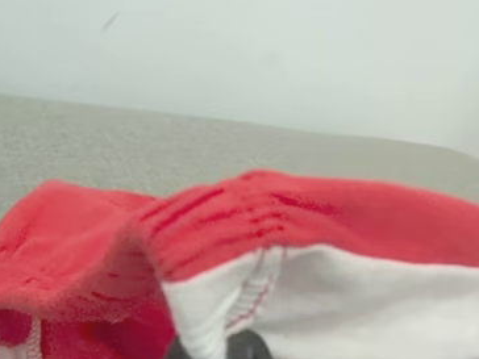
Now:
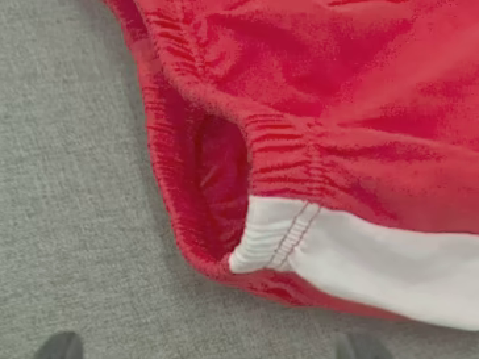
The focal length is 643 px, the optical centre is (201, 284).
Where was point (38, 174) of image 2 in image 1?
out of view
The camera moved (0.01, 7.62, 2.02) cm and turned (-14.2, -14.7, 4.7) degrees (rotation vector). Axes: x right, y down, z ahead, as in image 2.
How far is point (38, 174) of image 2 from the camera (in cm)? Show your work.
Same point in image 1: out of view, so can't triangulate
Depth by eye ~ 19.3 cm
